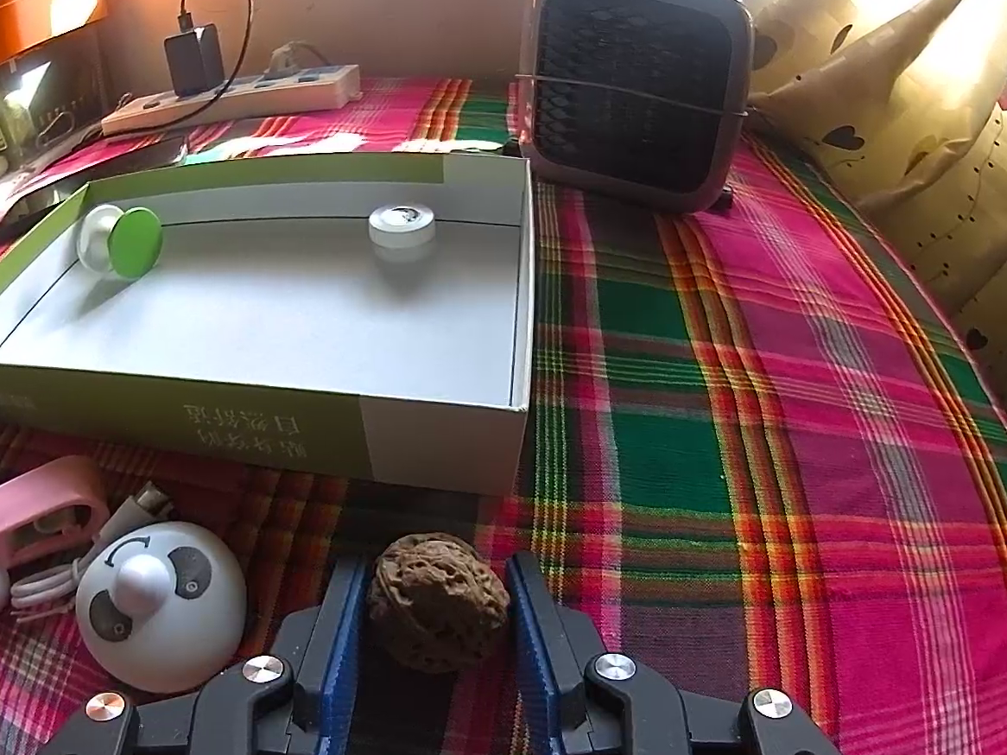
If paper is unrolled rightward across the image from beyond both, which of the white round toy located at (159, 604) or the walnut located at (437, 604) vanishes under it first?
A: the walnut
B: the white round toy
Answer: B
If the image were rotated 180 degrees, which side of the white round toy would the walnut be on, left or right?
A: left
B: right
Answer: A
